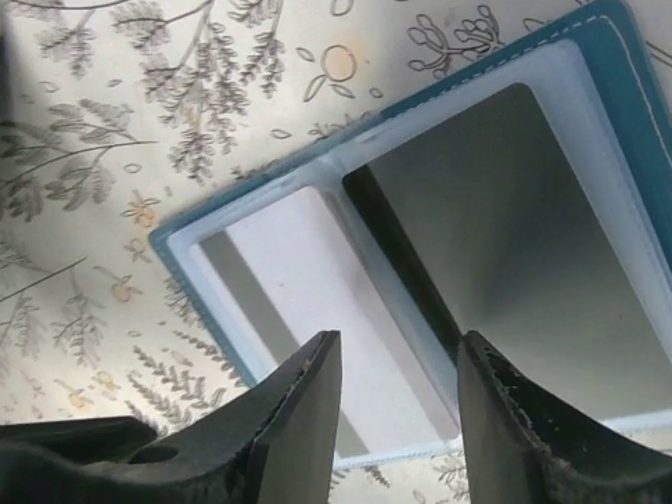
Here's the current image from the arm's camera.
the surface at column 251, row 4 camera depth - 15 cm
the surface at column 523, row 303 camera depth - 15 cm
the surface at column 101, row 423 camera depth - 19 cm
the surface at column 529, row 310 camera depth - 15 cm
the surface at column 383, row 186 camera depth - 15 cm
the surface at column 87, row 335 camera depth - 26 cm
